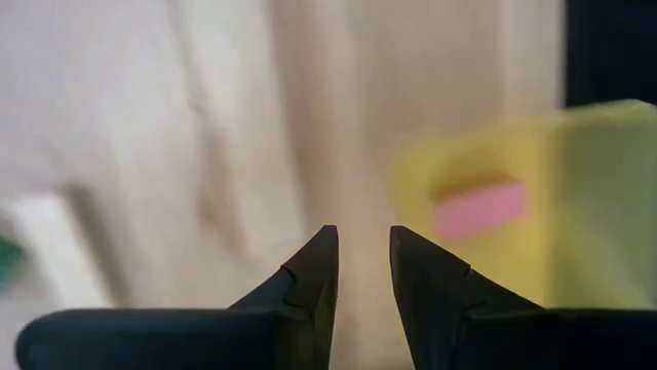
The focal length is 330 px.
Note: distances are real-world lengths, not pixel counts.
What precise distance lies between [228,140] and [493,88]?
6.50 inches

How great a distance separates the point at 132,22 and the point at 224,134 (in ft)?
0.22

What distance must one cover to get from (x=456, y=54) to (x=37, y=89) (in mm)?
224

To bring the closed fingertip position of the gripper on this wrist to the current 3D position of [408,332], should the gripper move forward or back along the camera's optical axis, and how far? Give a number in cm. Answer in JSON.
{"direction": "back", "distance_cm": 2.2}

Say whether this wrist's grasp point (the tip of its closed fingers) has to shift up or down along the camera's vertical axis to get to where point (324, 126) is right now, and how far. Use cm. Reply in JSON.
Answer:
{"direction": "up", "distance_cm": 5.4}

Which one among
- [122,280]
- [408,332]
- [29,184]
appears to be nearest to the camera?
[408,332]

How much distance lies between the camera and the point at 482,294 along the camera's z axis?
63mm

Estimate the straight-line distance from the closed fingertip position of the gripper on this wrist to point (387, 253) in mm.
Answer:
115

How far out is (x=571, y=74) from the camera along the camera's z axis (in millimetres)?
217

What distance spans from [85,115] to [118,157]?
2.5 centimetres

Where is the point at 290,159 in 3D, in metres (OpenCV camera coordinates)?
(-0.024, -0.016, 0.193)

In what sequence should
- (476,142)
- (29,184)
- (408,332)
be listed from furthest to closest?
(476,142) → (29,184) → (408,332)

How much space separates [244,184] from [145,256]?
7.0 cm

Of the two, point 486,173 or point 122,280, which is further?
point 486,173

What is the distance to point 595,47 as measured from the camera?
21.6 cm

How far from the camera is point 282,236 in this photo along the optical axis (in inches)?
7.97

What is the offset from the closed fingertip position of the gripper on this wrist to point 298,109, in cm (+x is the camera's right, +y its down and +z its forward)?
(-2.9, -6.3, 7.8)

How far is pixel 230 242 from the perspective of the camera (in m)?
0.20

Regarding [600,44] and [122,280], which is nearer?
[122,280]

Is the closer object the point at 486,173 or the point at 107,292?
the point at 107,292

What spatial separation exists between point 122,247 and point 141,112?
7.6 cm

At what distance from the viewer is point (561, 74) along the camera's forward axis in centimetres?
21.6

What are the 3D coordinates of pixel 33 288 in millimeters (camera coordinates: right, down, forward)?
(-163, 55, 180)

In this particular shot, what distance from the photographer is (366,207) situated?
0.685ft

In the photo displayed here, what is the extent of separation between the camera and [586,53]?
0.22 metres

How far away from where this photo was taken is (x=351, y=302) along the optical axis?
222 mm

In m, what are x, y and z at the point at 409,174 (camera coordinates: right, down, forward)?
(0.049, -0.009, 0.209)
